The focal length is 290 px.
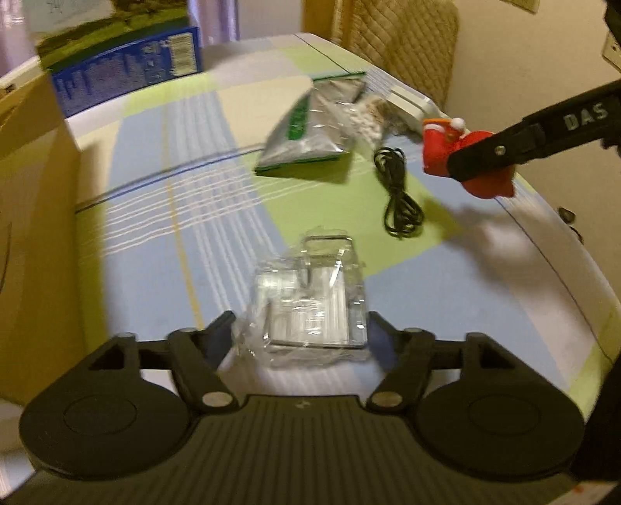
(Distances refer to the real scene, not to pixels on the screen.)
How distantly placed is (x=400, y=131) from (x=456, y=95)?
71.3cm

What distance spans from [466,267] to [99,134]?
461 millimetres

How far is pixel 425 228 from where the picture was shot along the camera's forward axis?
0.749 feet

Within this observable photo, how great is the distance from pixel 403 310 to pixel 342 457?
0.153 meters

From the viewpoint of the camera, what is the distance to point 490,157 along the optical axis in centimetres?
12.8

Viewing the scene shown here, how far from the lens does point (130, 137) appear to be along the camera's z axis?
30.1cm

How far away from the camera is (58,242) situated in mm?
167

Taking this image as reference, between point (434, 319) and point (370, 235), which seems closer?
point (434, 319)

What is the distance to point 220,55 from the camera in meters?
0.477

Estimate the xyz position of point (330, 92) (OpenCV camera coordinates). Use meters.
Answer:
(0.031, -0.173, 0.294)

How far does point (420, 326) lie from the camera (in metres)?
0.176

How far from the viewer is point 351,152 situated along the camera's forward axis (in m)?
0.286

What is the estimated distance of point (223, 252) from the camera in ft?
0.683

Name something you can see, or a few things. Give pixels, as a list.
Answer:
- clear plastic-wrapped package [310, 303]

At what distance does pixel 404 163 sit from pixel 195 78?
370 mm

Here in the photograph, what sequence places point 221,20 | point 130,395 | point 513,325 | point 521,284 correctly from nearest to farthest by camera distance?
point 130,395 < point 513,325 < point 521,284 < point 221,20

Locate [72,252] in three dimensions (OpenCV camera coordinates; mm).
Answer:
(-199, 6, 192)

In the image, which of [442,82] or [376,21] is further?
[442,82]
